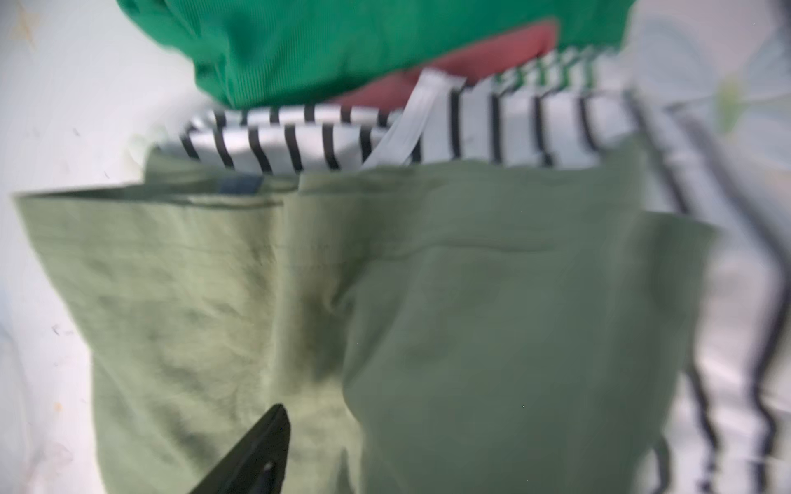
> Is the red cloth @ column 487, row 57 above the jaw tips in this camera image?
Yes.
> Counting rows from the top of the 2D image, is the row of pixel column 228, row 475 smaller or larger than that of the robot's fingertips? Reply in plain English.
The row number is larger for pixel column 228, row 475.
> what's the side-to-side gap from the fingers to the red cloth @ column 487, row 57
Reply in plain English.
The side-to-side move that centers the gripper on the red cloth @ column 487, row 57 is 4.4 cm right.
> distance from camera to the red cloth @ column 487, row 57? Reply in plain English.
The depth of the red cloth @ column 487, row 57 is 14.0 cm.
